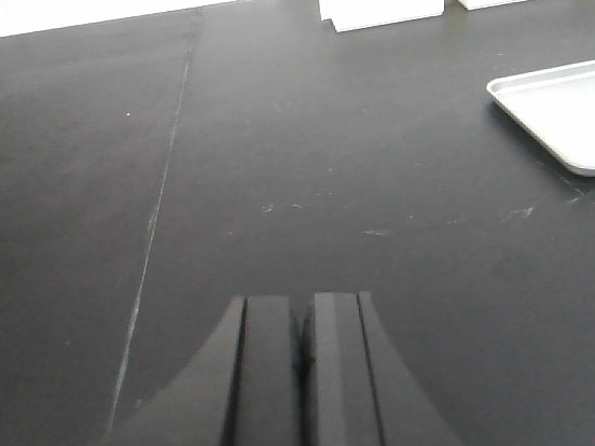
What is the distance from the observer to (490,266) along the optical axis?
294mm

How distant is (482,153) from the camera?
37.9 cm

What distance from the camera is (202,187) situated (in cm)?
39.7

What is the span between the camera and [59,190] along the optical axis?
0.42 meters

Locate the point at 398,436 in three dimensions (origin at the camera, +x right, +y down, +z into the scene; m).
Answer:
(0.014, 0.029, 0.074)

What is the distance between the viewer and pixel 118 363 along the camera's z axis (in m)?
0.28

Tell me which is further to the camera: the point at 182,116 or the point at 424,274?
the point at 182,116

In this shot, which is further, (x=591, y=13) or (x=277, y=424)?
(x=591, y=13)

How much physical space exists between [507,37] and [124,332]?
0.46 meters

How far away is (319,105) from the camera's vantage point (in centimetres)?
47.6

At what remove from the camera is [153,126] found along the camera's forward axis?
490 millimetres

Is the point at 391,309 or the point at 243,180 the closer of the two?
the point at 391,309

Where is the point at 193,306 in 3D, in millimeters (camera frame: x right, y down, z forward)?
(-59, 47, 303)

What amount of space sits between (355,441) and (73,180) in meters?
0.41

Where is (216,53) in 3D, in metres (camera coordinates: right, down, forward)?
(-0.096, -0.201, 0.619)

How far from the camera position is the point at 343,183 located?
1.228ft

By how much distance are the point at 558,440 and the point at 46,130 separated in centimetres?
48.9

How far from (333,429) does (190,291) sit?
24.5 cm

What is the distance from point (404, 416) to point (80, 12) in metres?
0.83

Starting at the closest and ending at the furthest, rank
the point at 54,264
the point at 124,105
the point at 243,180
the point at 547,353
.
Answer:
the point at 547,353
the point at 54,264
the point at 243,180
the point at 124,105

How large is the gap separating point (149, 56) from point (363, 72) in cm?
28.0

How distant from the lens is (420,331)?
26.8cm

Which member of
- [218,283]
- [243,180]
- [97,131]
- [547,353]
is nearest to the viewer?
[547,353]
